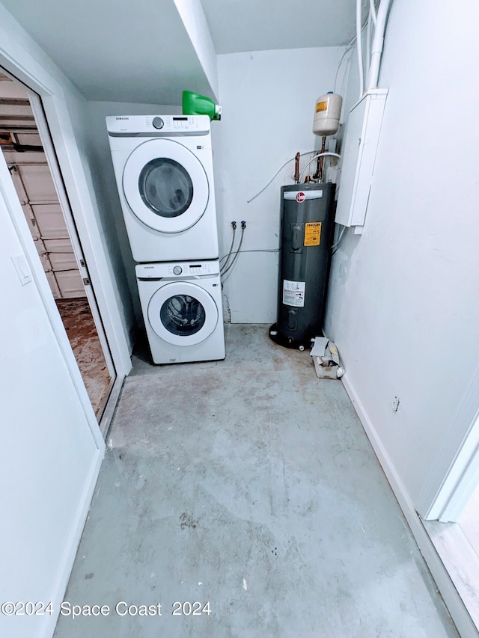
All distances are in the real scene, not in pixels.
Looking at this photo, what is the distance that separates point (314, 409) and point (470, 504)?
812mm

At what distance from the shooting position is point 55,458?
3.32 feet

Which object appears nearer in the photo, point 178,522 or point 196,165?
point 178,522

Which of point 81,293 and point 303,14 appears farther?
point 81,293

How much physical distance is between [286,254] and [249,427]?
4.46 feet

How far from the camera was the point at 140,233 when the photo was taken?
5.66 feet

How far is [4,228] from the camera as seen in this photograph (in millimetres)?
870

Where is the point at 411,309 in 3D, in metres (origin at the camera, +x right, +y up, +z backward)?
(0.77, 0.04, -1.14)

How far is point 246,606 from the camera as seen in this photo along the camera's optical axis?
3.01ft

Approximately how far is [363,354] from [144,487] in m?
1.47

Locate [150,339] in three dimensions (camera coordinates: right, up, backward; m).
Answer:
(-0.72, -0.16, -2.05)

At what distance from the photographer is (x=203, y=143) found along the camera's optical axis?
1.54m

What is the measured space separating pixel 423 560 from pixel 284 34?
9.82 feet

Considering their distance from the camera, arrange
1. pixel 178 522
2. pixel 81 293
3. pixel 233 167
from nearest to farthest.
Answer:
pixel 178 522, pixel 233 167, pixel 81 293

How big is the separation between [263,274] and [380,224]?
1.30 metres

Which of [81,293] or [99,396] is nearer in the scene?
[99,396]

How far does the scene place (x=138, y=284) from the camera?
1.85m

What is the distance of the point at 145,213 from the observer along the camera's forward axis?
65.0 inches

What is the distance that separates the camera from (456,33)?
2.90 ft

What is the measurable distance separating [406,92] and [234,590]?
2226mm

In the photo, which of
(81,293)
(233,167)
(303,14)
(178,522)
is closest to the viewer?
(178,522)

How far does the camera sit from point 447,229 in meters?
0.94

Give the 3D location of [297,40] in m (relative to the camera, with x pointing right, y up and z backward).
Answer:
(0.41, 1.96, -1.78)
